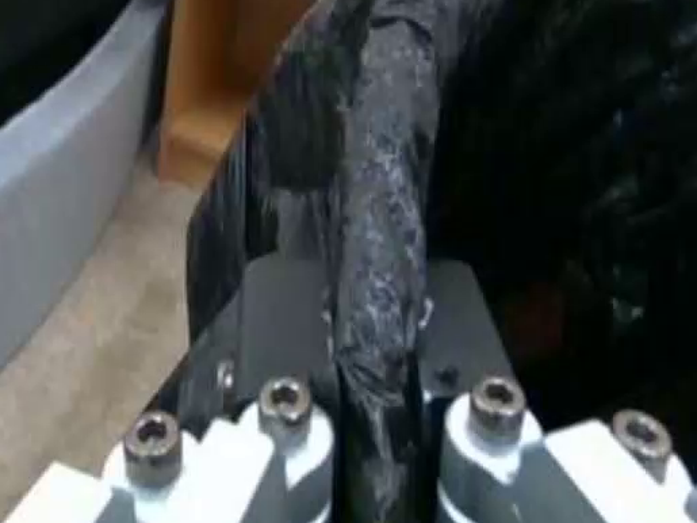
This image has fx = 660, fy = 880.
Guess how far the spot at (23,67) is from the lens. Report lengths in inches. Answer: 26.4 in.
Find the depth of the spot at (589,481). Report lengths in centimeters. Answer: 7.1 cm.
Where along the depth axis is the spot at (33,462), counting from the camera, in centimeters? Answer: 61.1 cm.
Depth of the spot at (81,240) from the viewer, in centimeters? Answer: 79.0 cm.
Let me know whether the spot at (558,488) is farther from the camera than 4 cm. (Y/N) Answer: Y.
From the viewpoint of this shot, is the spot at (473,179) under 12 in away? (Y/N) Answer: Y.
